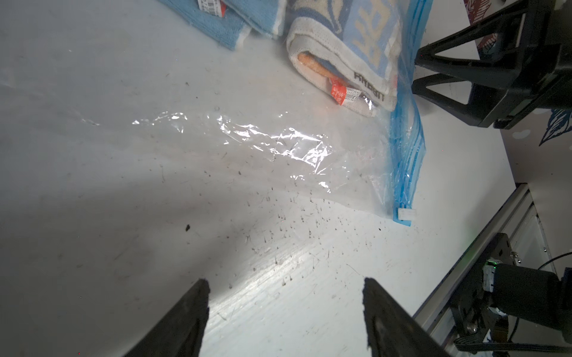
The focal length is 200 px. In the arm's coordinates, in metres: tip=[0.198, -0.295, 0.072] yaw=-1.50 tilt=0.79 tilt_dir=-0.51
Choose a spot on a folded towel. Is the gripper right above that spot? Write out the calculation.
Folded towel: pixel (340, 55)
Going straight down, the gripper lands at: (245, 261)
Offset right in the image ≈ 0.067 m
Offset up in the image ≈ 0.157 m
Image right, in the arm's axes = (cos(yaw), sin(yaw)) = (cos(-1.50), sin(-1.50)) = (0.071, -0.997)
Image up, in the arm's axes = (-sin(yaw), cos(yaw)) = (0.997, 0.071)
Move = offset right × image right + offset up × image up = 0.067 × (0.071, -0.997) + 0.157 × (0.997, 0.071) = (0.161, -0.056) m
Goal = tip + move = (0.198, -0.295) + (0.161, -0.056) = (0.359, -0.351) m
Length of the move = √(0.161² + (-0.056)²) = 0.170 m
Lined up (within 0.02 m)? 0.170 ≥ 0.02, so no
